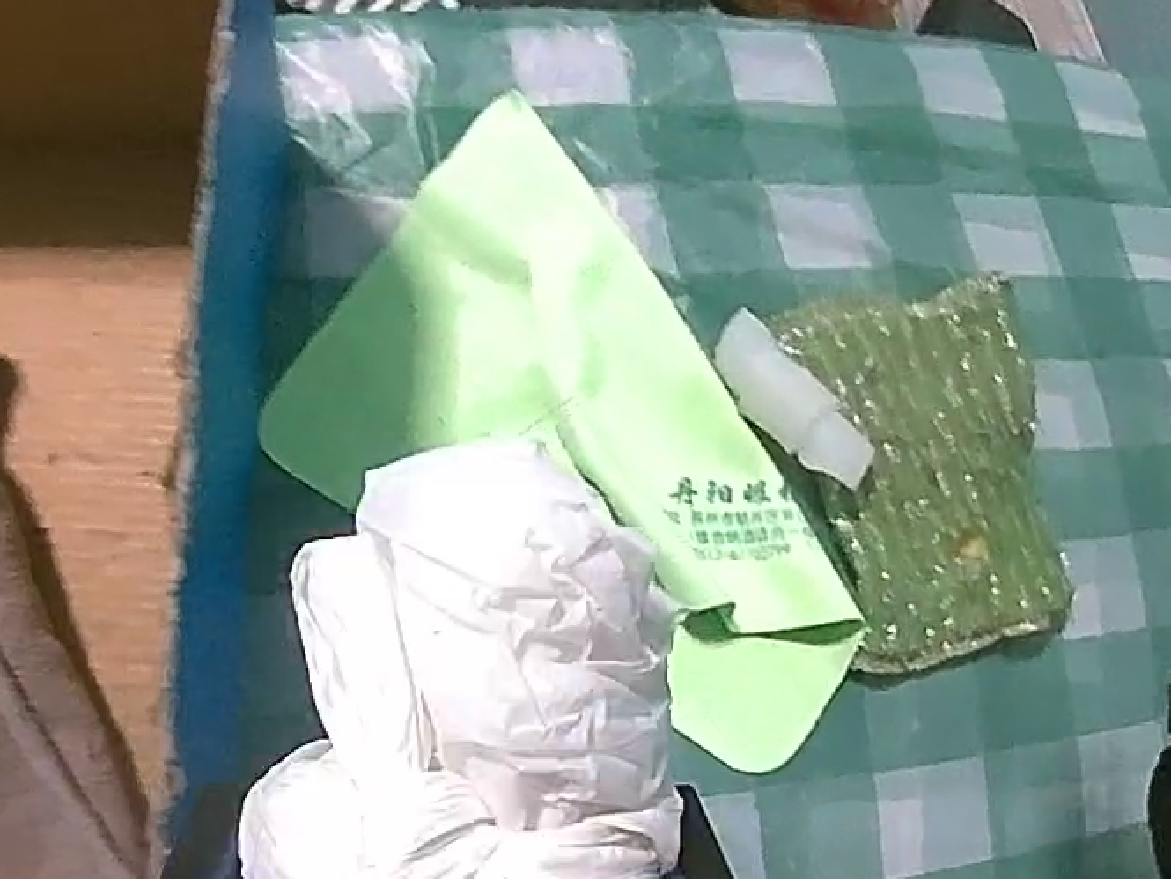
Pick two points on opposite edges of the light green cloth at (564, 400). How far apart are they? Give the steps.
Actual size ≈ 16.1 cm
Endpoints: (372, 262), (857, 611)
Size in the image = √((857 - 372)² + (611 - 262)²) = 598 px
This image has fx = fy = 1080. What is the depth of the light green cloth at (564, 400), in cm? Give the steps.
Distance from the camera = focal length · actual size / size in the image = 1080 · 16.1 / 598 = 29.1 cm
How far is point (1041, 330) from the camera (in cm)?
30.3
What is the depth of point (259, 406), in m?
0.282
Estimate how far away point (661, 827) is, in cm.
9.5
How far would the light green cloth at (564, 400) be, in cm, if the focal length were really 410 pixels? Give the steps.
Distance from the camera = focal length · actual size / size in the image = 410 · 16.1 / 598 = 11.0 cm
